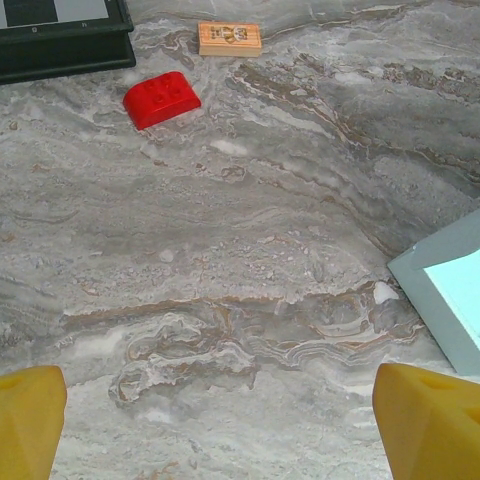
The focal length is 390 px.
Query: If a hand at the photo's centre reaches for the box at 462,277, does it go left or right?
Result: right
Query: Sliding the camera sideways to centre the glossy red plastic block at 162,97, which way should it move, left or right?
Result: left
